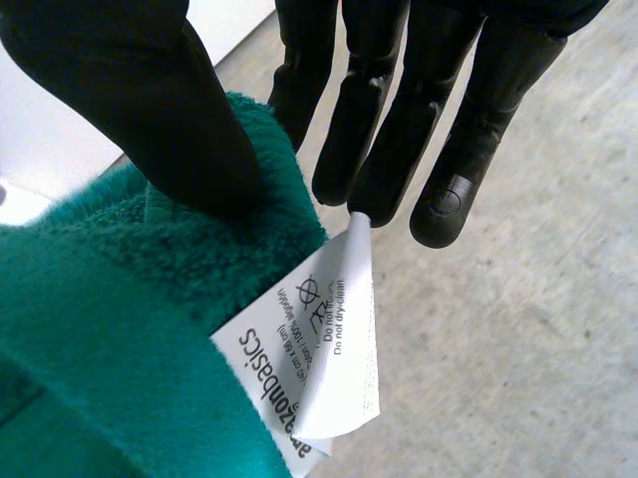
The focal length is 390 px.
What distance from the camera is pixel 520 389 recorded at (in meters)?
0.628

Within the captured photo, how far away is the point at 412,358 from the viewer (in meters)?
0.682

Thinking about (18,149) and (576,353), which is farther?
(18,149)

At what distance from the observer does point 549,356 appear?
2.065 feet

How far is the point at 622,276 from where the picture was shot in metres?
0.631

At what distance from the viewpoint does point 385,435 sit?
662 mm

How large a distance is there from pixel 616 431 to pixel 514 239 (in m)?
0.321

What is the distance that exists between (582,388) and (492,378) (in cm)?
13.0

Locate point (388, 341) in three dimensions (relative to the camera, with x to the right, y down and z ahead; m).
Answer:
(0.130, 0.188, 0.700)

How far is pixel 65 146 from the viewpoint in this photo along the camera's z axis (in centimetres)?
83.7

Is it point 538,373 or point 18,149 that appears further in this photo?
point 18,149

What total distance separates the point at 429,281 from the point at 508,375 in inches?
7.78

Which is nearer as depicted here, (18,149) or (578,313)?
(578,313)

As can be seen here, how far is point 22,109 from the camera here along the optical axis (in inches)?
28.73

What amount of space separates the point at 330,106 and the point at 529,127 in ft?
1.296

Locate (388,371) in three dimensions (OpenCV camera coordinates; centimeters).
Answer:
(12.7, 23.9, 68.6)

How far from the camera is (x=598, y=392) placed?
600 millimetres

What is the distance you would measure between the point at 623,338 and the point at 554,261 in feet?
0.490

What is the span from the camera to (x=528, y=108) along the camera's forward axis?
73.8 cm

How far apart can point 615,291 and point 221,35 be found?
951mm

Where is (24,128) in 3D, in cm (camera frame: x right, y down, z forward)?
(-56.5, -20.8, 75.4)
